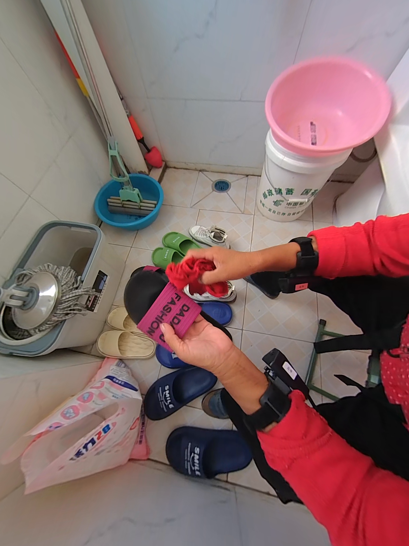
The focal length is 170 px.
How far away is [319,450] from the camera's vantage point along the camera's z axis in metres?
0.206

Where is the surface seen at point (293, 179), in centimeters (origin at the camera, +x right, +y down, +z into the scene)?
(34.8, -36.5, 68.1)

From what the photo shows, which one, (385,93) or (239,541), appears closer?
(239,541)

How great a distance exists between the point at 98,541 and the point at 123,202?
1.098 m

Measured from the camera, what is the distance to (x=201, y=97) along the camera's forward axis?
78.2 centimetres

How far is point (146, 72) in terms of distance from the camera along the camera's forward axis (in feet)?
2.390

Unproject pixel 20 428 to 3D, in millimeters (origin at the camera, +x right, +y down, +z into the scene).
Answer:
(-447, 376, 420)

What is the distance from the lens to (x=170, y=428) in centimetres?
61.7

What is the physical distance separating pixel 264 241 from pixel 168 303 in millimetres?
726

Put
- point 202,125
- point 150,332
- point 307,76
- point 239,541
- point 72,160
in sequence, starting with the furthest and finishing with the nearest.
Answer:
1. point 202,125
2. point 72,160
3. point 307,76
4. point 239,541
5. point 150,332

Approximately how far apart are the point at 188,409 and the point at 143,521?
0.849 feet

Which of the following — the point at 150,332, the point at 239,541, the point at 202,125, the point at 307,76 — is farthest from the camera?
the point at 202,125

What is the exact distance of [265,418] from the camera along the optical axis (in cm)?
22.6

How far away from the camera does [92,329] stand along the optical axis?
0.691 m

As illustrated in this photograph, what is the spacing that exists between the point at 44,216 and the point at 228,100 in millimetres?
906

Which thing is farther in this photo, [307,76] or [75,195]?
[75,195]

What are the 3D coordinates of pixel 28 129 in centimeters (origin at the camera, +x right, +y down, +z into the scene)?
(-63.7, -51.8, 62.6)

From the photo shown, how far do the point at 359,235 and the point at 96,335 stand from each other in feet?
2.884

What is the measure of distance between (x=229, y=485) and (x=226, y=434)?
13.1 cm

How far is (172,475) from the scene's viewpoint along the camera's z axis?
0.542 m

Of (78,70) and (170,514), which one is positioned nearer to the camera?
(170,514)

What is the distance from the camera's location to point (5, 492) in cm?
38.6

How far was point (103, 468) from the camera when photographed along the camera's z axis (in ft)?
1.503
